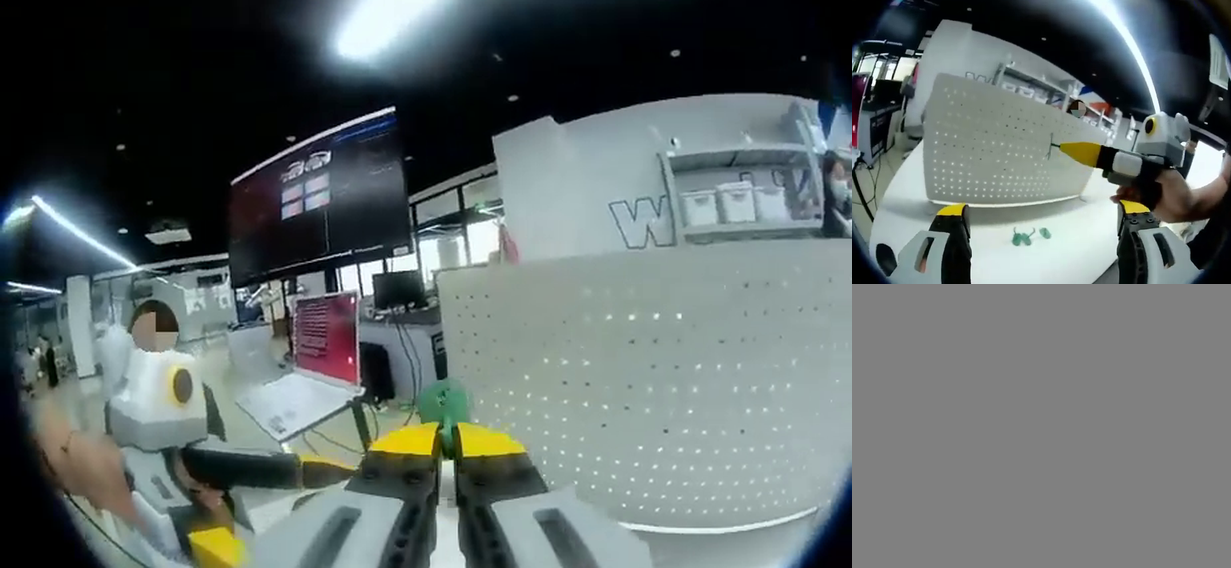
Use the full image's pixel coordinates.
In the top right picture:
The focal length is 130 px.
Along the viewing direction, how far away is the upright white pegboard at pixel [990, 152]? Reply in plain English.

The upright white pegboard at pixel [990, 152] sits about 339 mm away.

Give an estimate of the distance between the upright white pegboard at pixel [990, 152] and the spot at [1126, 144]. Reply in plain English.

They're about 5221 mm apart.

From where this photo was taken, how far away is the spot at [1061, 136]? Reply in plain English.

It's about 452 mm away.

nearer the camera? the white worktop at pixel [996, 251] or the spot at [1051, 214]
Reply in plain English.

The white worktop at pixel [996, 251] is closer.

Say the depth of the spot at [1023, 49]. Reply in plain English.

2473 mm.

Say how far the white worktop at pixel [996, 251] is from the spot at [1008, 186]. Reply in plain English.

Somewhere around 217 mm.

